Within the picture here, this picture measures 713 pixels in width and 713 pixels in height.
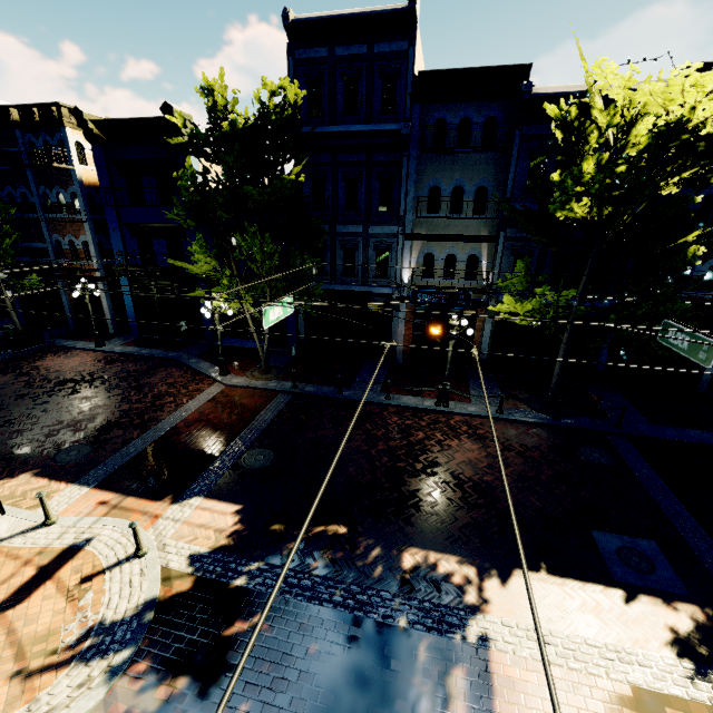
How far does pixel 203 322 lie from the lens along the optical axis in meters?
19.9

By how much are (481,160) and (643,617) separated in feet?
50.2

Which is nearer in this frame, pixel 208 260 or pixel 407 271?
pixel 208 260

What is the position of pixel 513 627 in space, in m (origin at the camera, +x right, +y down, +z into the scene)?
(2.86, 4.95, 6.50)

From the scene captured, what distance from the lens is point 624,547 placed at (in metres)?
8.16

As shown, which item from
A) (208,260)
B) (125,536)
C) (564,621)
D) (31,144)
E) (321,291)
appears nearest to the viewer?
(564,621)

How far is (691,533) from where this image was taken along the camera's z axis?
8578 mm

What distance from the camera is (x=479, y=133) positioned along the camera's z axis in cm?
1445

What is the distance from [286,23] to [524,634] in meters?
20.6

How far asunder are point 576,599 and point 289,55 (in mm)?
20292

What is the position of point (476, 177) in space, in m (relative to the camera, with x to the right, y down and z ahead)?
(5.04, -7.53, 15.02)

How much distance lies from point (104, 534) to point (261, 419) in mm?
5673

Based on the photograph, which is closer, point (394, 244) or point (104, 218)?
point (394, 244)

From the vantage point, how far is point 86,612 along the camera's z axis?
261 inches

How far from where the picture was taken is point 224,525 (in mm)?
8562

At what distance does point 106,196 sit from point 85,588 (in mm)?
19057

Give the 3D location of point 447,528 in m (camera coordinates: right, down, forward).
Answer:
(2.19, 4.15, 8.59)

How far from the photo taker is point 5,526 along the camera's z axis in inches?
324

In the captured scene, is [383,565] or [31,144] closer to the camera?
[383,565]

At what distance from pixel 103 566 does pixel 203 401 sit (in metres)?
7.28

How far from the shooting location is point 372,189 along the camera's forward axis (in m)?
16.3

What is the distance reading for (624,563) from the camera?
25.6 ft

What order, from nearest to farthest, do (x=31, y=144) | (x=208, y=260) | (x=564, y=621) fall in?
(x=564, y=621), (x=208, y=260), (x=31, y=144)
